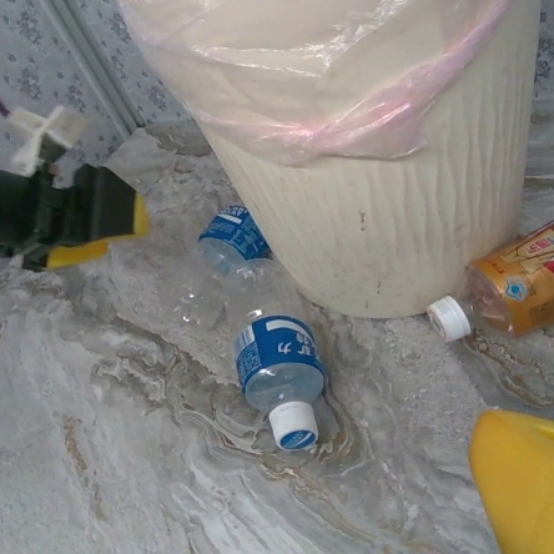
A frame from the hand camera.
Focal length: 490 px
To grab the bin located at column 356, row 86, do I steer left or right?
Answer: Right
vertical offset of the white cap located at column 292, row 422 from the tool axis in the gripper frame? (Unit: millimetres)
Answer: Down 169 mm
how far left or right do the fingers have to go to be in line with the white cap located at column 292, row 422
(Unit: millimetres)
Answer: Right 44 mm
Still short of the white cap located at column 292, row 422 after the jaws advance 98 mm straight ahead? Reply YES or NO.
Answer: YES
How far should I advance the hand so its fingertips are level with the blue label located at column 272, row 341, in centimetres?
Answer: 22.6 cm
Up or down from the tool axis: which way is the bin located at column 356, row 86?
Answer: Up
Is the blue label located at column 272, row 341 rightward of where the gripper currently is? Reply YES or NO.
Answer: YES
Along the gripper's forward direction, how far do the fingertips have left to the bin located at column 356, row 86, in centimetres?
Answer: 18.4 cm
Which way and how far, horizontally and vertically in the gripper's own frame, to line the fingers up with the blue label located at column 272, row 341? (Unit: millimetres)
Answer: Right 34 mm, down 137 mm
